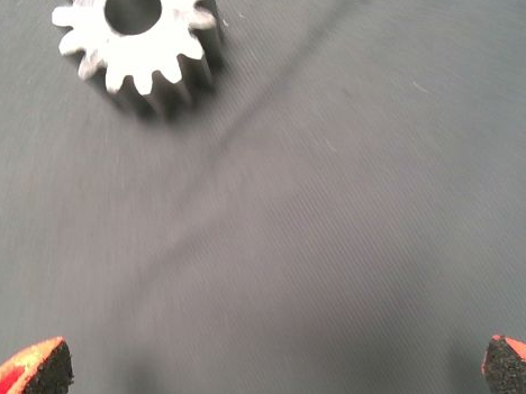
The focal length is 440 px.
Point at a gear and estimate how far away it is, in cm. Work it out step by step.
Location: (155, 31)
Edges: (60, 45), (219, 45)
Apparent size = 219 − 60 = 159 px
Actual size ≈ 4.2 cm
Distance = focal length × actual size / apparent size = 440 × 4.2 / 159 = 11.6 cm
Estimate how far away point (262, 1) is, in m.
0.12
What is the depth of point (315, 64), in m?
0.12
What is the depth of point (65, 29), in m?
0.12
